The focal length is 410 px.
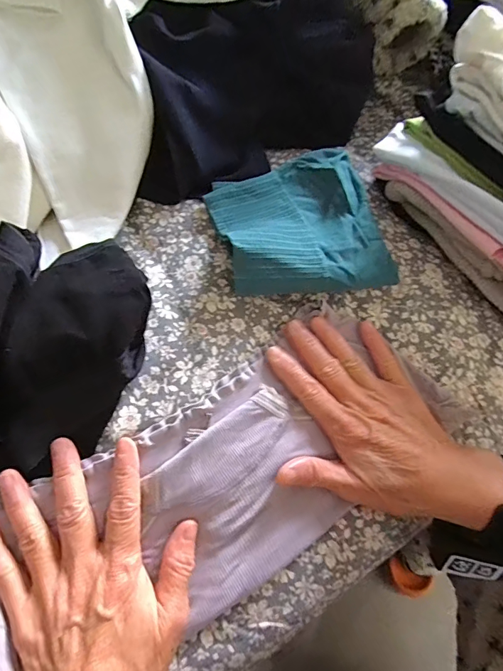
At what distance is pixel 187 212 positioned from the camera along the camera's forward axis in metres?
0.38

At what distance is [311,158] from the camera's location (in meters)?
0.39

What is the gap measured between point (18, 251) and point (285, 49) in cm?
31.3

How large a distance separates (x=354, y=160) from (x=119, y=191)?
0.25 metres

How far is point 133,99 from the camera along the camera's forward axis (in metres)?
0.35

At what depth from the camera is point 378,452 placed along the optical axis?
291 mm

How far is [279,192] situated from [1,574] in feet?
1.16

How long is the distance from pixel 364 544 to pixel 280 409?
116 mm

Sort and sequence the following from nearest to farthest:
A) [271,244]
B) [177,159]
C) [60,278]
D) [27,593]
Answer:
[27,593], [60,278], [271,244], [177,159]

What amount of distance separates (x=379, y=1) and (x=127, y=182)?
311 millimetres

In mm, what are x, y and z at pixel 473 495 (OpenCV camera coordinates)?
(143, 103, 264)

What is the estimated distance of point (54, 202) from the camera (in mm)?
353

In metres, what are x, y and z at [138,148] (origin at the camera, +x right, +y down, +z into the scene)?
(-0.100, -0.166, 0.364)

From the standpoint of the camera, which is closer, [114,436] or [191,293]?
[114,436]

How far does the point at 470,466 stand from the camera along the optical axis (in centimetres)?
27.4

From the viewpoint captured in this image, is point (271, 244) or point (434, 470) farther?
point (271, 244)

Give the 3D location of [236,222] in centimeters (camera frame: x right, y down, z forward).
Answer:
(-1.3, -10.1, 36.4)

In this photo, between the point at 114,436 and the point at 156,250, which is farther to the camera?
the point at 156,250

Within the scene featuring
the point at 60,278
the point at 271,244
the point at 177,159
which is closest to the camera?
the point at 60,278

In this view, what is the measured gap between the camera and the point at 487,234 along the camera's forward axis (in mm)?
324

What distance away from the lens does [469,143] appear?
34.1 cm

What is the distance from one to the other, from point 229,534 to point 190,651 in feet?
0.24

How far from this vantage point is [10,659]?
236 mm
